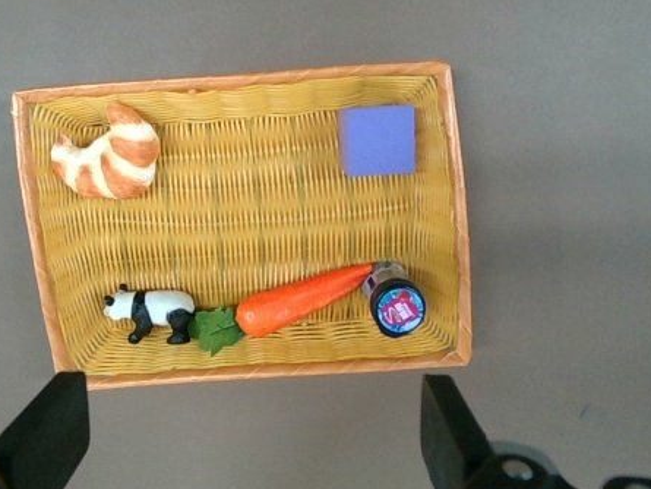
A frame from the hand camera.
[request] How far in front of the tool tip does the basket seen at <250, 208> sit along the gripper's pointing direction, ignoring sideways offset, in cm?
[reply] 41.3cm
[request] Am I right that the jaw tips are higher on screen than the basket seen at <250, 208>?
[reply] no
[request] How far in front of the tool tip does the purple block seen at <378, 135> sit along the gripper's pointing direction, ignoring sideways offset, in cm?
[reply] 34.9cm
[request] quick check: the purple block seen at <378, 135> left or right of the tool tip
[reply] right
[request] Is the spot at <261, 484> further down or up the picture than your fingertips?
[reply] down
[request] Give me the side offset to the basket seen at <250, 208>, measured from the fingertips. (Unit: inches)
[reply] 1.2in left
